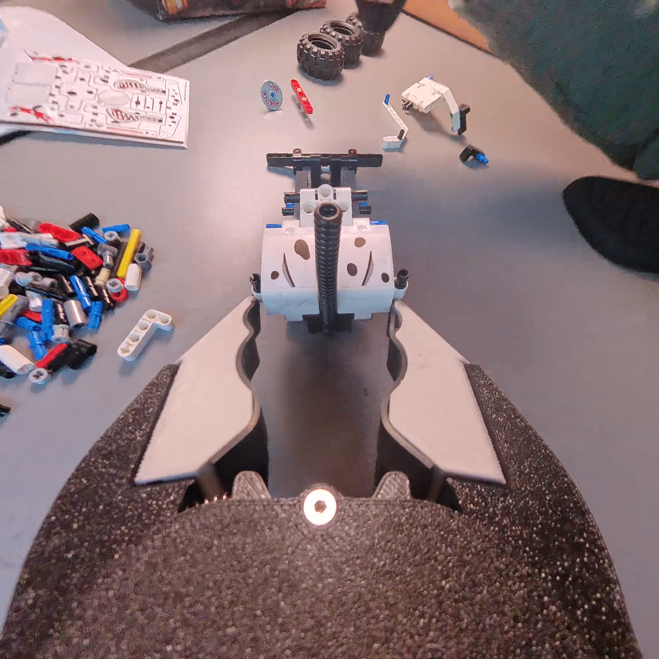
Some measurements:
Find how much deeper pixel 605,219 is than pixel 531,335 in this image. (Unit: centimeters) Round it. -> 6 centimeters
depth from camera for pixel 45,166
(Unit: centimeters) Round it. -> 20 centimeters
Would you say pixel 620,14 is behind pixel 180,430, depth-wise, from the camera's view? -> yep
